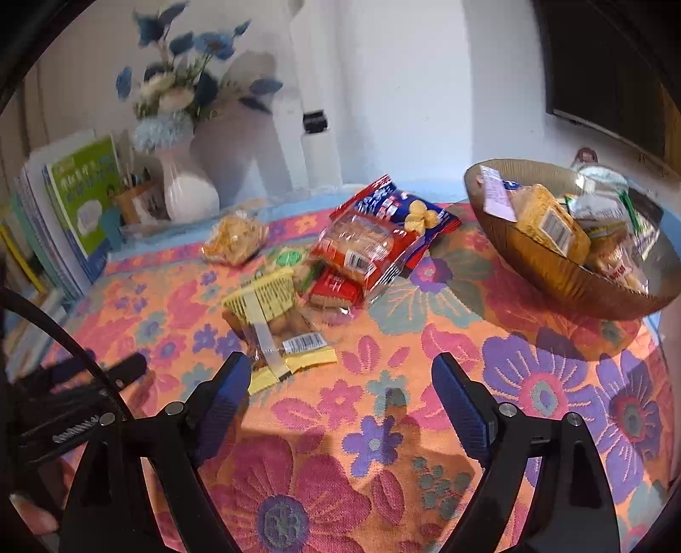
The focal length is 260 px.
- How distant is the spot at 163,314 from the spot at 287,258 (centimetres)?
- About 15.1 centimetres.
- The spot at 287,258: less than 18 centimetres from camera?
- no
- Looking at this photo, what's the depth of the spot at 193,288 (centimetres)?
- It's about 26.1 centimetres away.
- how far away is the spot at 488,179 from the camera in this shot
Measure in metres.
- The spot at 488,179 sits about 0.194 metres away.
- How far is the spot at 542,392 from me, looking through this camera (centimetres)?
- Around 11.4 centimetres.
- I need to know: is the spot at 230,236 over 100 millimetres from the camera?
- yes
